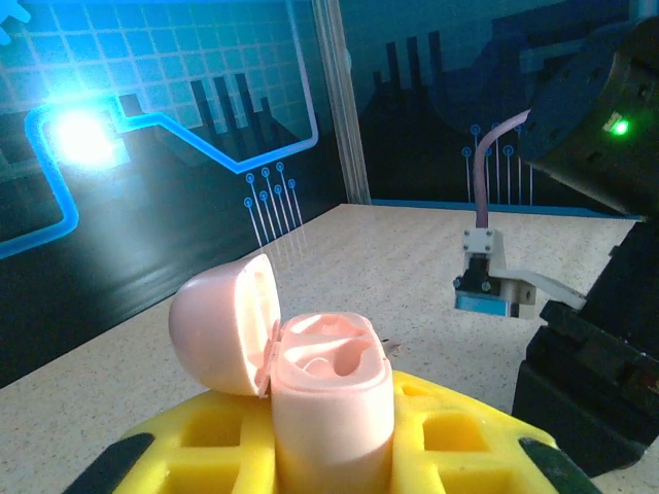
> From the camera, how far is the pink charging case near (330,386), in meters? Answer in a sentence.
The camera is separated from the pink charging case near (330,386) by 0.058m.
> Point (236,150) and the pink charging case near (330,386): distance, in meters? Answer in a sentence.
Between point (236,150) and the pink charging case near (330,386), the distance is 0.670m.
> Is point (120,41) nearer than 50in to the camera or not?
yes
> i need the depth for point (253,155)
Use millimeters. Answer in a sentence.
Point (253,155) sits 711mm from the camera.
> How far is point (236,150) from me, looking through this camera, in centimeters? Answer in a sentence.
The z-distance from the camera to point (236,150) is 68.3cm.
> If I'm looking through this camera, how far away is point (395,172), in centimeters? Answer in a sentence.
The estimated depth of point (395,172) from the camera is 84.4cm.
